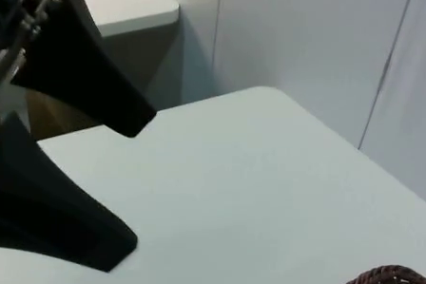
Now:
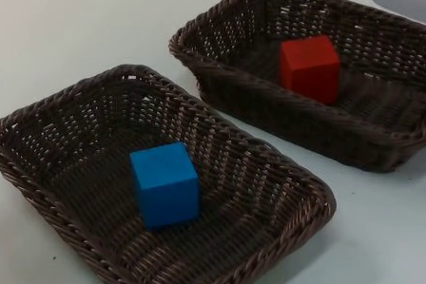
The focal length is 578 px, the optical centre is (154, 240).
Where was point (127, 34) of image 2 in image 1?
[225, 264]
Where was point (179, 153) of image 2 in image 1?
out of view
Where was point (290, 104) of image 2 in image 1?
out of view
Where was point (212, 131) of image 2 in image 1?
out of view
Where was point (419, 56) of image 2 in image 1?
out of view
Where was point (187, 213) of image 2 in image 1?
out of view
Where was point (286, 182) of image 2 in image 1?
out of view
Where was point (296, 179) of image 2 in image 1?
out of view
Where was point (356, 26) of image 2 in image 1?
out of view
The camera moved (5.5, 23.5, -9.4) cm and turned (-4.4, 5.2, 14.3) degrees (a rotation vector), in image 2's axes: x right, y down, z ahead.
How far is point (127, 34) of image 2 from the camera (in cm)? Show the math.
Match in image 1: (225, 264)
Lens distortion: small
Corrected for the turn = (225, 264) rotated by (4.4, -5.2, -14.3) degrees = (171, 208)
Shift in y = 208 - 34 = 174 px
Pixels from centre = 208 - 240 = -32 px
Depth = (focal length * move down - pixels from centre * move ahead) / shift = (578 * 23.5 - (-32) * (-9.4)) / 174 = (13583 - 300.8) / 174 = 13282.2 / 174 = 76.3 cm
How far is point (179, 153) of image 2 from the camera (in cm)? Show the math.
Match in image 1: out of view, so can't triangulate
Depth ≈ 50.5 cm
